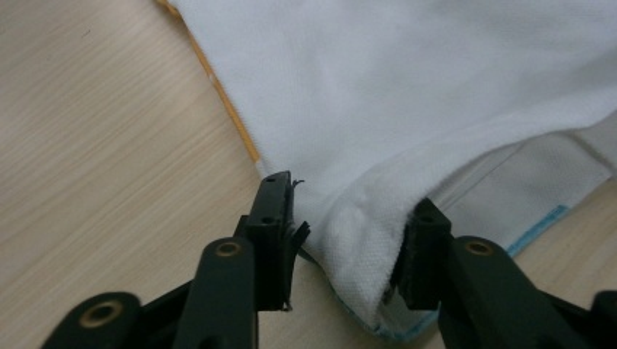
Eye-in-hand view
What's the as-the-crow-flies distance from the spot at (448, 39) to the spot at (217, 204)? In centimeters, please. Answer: 13.7 cm
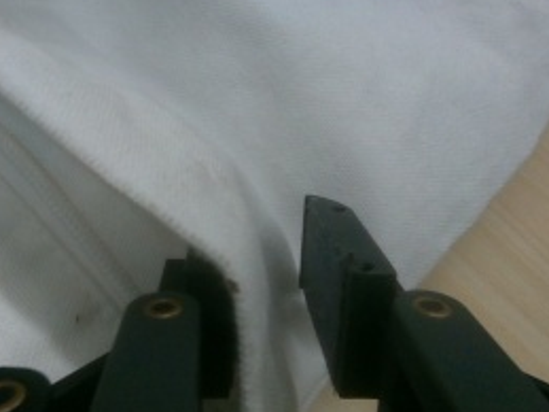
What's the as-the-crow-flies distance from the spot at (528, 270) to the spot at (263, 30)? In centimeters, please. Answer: 13.5 cm
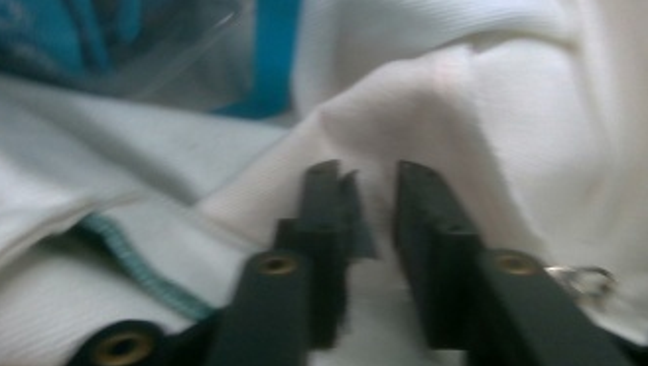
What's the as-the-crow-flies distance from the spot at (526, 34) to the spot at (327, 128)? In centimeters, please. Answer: 8.7 cm
